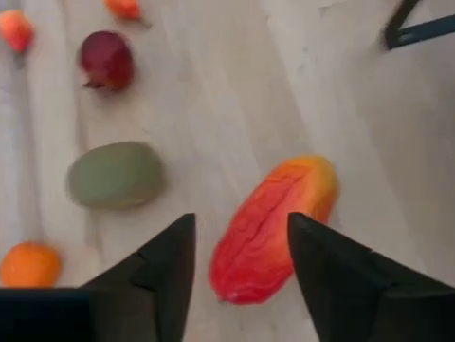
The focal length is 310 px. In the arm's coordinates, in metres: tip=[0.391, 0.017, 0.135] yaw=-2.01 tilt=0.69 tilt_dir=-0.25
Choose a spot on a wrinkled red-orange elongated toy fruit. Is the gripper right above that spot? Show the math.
Wrinkled red-orange elongated toy fruit: at (251, 264)
Where the gripper would land: (248, 244)
Offset right in the image ≈ 0.002 m
Offset up in the image ≈ -0.012 m
Image right, in the arm's axes = (cos(yaw), sin(yaw)) = (cos(-2.01), sin(-2.01)) = (-0.425, -0.905)
Image up, in the arm's axes = (-sin(yaw), cos(yaw)) = (0.905, -0.425)
Move = offset right × image right + offset up × image up = 0.002 × (-0.425, -0.905) + (-0.012) × (0.905, -0.425) = (-0.012, 0.003) m
Target = tip + move = (0.391, 0.017) + (-0.012, 0.003) = (0.379, 0.020) m
Length of the move = √((-0.012)² + 0.003²) = 0.012 m
Lined up (within 0.02 m)? 0.012 < 0.02, so yes
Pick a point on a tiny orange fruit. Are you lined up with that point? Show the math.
Tiny orange fruit: at (30, 266)
Where the gripper would land: (248, 244)
Offset right in the image ≈ -0.160 m
Offset up in the image ≈ -0.014 m
Image right, in the arm's axes = (cos(yaw), sin(yaw)) = (cos(-2.01), sin(-2.01)) = (-0.425, -0.905)
Image up, in the arm's axes = (-sin(yaw), cos(yaw)) = (0.905, -0.425)
Move = offset right × image right + offset up × image up = -0.160 × (-0.425, -0.905) + (-0.014) × (0.905, -0.425) = (0.055, 0.151) m
Target = tip + move = (0.391, 0.017) + (0.055, 0.151) = (0.446, 0.168) m
Length of the move = √(0.055² + 0.151²) = 0.161 m
Lined up (within 0.02 m)? 0.161 ≥ 0.02, so no
